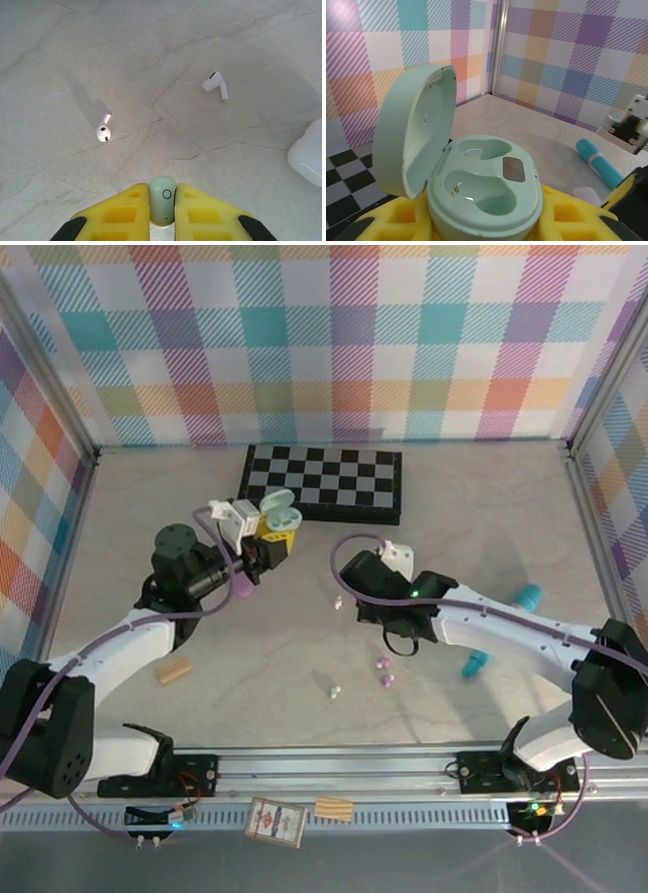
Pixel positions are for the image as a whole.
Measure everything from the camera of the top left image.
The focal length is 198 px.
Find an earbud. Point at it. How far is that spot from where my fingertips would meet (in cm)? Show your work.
Where the fingertips would meet: pixel (161, 195), depth ≈ 9.3 cm
Earbud: pixel (216, 81), depth ≈ 20.4 cm
Forward = object depth − fingertip depth = 20.4 − 9.3 = 11.1 cm
Right of the fingertips ≈ 5.8 cm
Down from the fingertips ≈ -7.7 cm
Distance = √(forward² + right² + down²) = √(11.1² + 5.8² + (-7.7)²) = 14.7 cm
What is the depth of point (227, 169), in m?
0.201
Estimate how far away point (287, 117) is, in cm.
20.0
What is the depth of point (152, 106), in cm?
22.1
